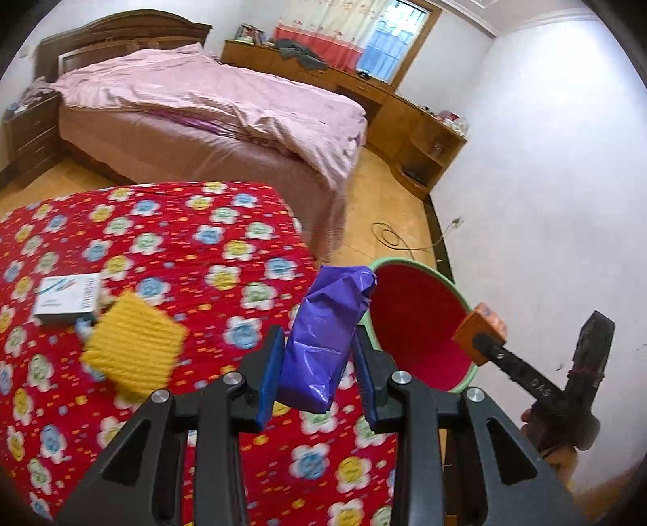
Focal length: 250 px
Which lies at a shorter distance from the camera: the spot at (442, 86) or the spot at (318, 213)? the spot at (318, 213)
Give the depth of the spot at (189, 425) relative to the camera. 2.4 inches
Does the gap between the lens and the spot at (314, 176) exceed 40 inches? Reply YES or NO. NO
Could you estimate how far the spot at (480, 185) is from the camera? 56.2 inches
